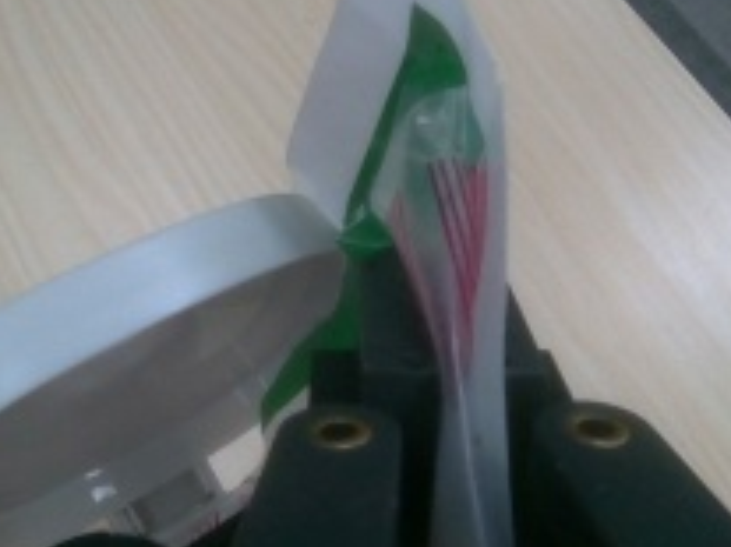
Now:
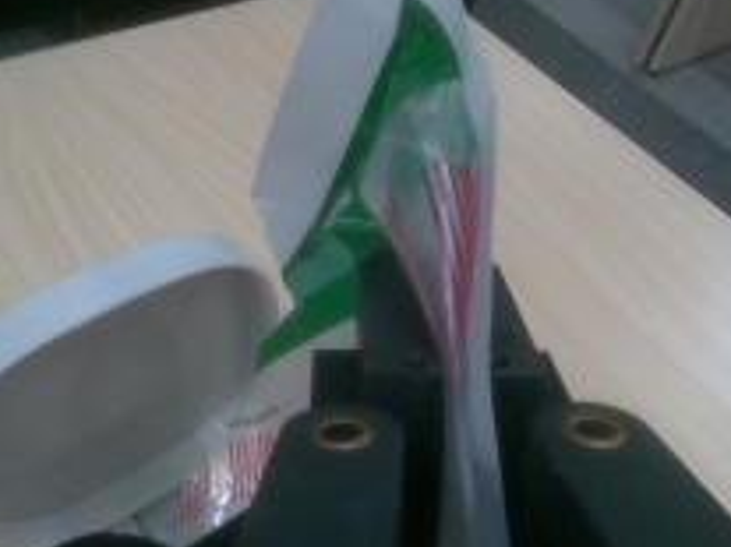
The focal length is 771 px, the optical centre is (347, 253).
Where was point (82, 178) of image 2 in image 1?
[56, 14]
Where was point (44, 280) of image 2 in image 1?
[6, 138]
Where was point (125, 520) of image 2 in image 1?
[125, 510]
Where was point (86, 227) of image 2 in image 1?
[59, 78]
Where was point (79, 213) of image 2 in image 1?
[51, 59]
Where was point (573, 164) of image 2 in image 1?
[611, 71]
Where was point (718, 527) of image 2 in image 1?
on the gripper
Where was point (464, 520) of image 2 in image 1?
on the gripper
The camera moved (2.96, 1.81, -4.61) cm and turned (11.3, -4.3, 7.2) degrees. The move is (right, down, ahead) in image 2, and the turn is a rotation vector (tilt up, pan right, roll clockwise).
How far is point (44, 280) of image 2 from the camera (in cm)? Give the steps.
In image 1: (6, 138)
Lens distortion: small
With the camera's turn undone = (6, 138) rotated by (-11.3, 4.3, -7.2) degrees = (73, 330)
Shift in y = 330 - 280 = 50 px
Pixels from centre = 330 - 253 = 77 px
Depth = (focal length * move down - pixels from centre * move ahead) / shift = (771 * 1.81 - 77 * (-4.61)) / 50 = (1395.51 - (-354.97)) / 50 = 1750.48 / 50 = 35.0 cm
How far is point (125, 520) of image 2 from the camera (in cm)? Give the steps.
In image 1: (125, 510)
Lens distortion: small
With the camera's turn undone = (125, 510) rotated by (-11.3, 4.3, -7.2) degrees = (215, 712)
Shift in y = 712 - 520 = 192 px
Pixels from centre = 712 - 253 = 459 px
Depth = (focal length * move down - pixels from centre * move ahead) / shift = (771 * 1.81 - 459 * (-4.61)) / 192 = (1395.51 - (-2115.99)) / 192 = 3511.5 / 192 = 18.3 cm
